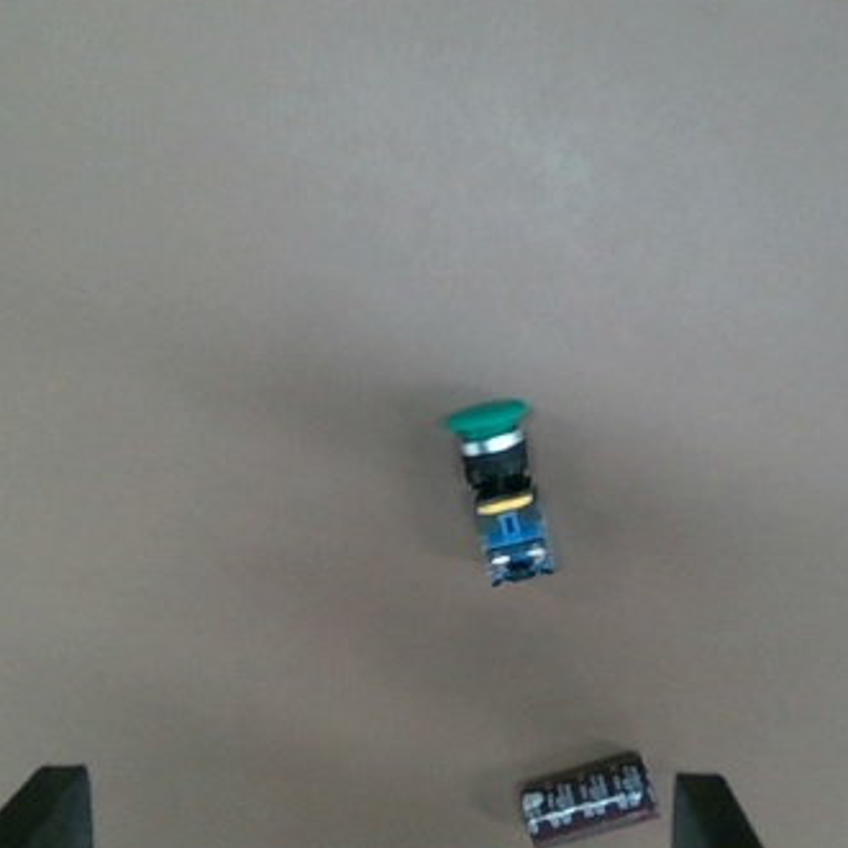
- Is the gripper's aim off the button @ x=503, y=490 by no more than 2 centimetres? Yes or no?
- no
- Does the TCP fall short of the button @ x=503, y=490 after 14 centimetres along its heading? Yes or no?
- yes
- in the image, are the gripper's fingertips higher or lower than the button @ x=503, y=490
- lower
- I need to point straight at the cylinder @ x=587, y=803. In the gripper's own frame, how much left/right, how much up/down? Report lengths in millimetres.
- right: 76 millimetres, then down: 149 millimetres
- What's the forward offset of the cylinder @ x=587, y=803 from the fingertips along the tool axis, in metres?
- 0.290 metres
